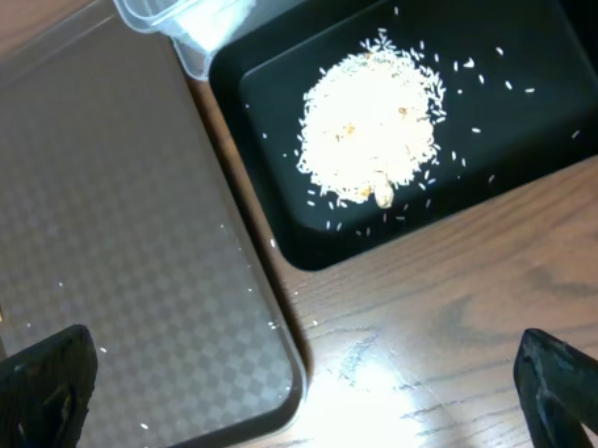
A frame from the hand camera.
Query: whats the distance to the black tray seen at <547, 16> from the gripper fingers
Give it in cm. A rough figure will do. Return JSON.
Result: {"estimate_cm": 33}
